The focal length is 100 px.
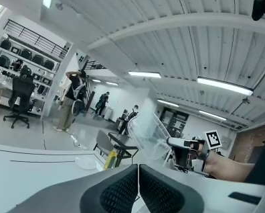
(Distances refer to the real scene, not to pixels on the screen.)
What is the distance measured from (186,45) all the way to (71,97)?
10.349ft

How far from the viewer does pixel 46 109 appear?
304.6 cm

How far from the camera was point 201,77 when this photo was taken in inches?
82.40

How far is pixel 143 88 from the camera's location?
5.382 meters

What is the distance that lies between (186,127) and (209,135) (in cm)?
543.6

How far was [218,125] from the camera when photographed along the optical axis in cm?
436.0

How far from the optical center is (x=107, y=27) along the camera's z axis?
92.24 inches

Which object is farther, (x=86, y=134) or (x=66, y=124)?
(x=86, y=134)

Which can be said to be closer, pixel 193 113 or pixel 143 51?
pixel 143 51

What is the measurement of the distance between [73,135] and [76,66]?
5.078 metres

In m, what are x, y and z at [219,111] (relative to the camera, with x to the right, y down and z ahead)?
(4.177, 0.177, 3.944)

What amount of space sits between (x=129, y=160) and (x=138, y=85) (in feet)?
12.946

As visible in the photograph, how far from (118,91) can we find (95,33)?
3.610 metres

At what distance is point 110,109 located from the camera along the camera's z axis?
5746 millimetres

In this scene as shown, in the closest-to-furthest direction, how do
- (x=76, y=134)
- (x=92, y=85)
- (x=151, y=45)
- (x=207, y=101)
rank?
1. (x=151, y=45)
2. (x=76, y=134)
3. (x=207, y=101)
4. (x=92, y=85)

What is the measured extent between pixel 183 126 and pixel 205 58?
3.723 meters

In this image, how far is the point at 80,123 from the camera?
4.311m

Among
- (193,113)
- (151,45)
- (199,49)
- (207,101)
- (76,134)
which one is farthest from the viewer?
(193,113)

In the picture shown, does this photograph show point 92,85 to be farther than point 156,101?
Yes

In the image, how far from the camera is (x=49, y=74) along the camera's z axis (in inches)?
106.64

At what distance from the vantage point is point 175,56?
246.8 centimetres

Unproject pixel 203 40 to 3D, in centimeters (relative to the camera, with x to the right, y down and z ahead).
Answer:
(136.3, -132.3, 155.4)

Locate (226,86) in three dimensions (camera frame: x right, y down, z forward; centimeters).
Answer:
(209.7, -50.4, 175.4)
